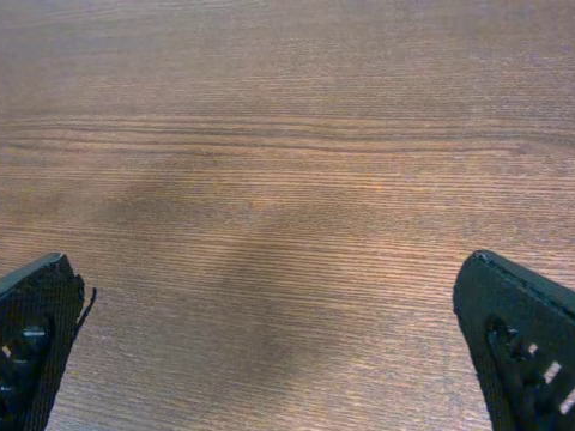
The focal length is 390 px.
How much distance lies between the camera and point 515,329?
0.261 ft

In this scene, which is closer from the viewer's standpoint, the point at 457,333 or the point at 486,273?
the point at 486,273

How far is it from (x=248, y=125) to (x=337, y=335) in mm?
185

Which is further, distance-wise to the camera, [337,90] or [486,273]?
[337,90]

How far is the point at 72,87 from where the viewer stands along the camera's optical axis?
38.7cm

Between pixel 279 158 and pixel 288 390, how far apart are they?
6.41 inches

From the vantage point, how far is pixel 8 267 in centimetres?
26.9

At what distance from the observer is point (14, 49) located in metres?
0.452

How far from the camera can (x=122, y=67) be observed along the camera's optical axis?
1.294 ft

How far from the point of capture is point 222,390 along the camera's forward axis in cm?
20.7

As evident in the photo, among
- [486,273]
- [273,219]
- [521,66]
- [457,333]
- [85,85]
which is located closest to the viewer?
[486,273]

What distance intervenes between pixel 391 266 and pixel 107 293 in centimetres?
18.1

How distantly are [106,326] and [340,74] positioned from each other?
270 millimetres

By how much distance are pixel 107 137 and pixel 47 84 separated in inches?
5.25

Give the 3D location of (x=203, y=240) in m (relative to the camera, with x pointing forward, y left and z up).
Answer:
(0.262, 0.058, -0.017)

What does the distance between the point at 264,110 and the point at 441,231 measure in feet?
0.566

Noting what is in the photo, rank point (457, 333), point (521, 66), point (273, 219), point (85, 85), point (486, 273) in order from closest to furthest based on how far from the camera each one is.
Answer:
point (486, 273) → point (457, 333) → point (273, 219) → point (521, 66) → point (85, 85)

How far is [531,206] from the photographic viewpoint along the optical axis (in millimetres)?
245

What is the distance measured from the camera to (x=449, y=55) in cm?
33.5

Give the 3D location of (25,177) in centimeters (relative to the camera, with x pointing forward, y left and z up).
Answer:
(32.1, 22.5, 3.2)

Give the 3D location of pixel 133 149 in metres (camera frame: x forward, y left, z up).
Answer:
(0.322, 0.130, 0.056)

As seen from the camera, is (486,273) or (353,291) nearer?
(486,273)

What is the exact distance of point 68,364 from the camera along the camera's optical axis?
0.737 ft
